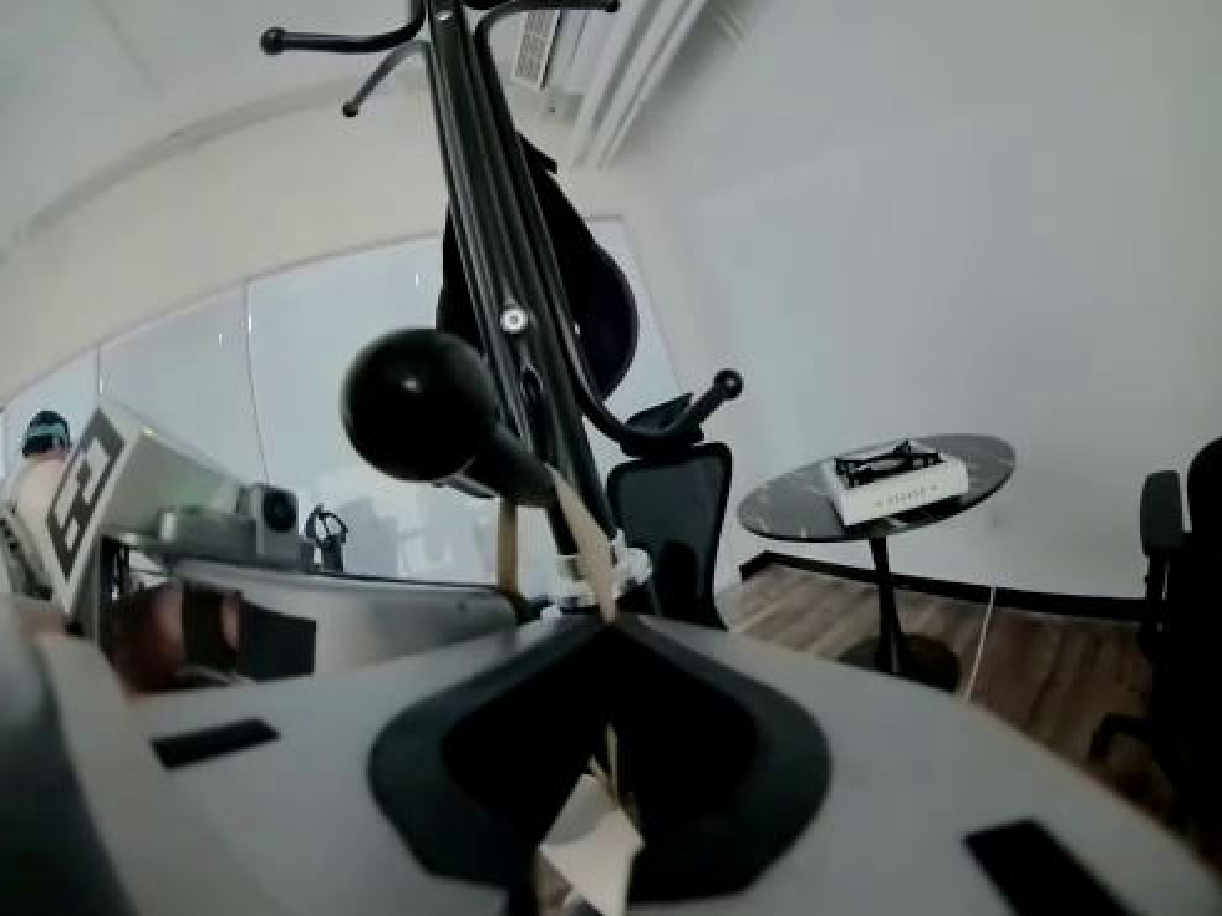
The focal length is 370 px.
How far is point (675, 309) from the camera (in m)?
2.167
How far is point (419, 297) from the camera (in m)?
1.734
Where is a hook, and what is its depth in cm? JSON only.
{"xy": [421, 409], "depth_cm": 4.9}
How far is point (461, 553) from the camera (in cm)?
166.1
